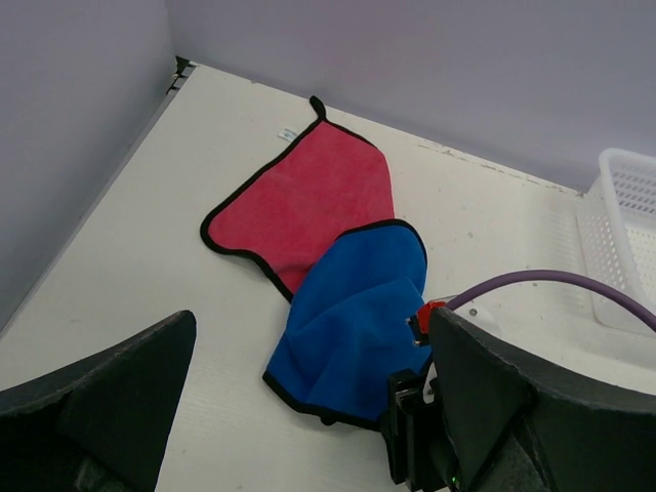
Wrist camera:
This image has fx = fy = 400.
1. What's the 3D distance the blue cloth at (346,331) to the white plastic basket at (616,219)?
37.1 cm.
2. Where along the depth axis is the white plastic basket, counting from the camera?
49.0 cm.
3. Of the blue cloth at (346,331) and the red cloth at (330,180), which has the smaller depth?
The blue cloth.
